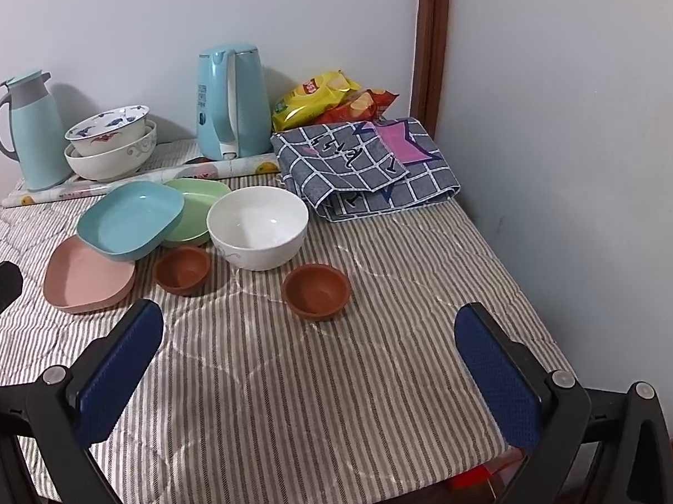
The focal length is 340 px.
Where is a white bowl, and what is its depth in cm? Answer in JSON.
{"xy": [257, 226], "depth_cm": 44.9}
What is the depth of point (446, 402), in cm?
27.3
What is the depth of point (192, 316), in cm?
35.5
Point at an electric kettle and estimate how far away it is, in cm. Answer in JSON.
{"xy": [232, 98], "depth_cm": 54.6}
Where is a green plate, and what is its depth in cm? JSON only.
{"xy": [201, 194], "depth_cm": 52.4}
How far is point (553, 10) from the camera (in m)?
0.340
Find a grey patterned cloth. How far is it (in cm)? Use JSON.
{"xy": [260, 412], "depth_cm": 27.1}
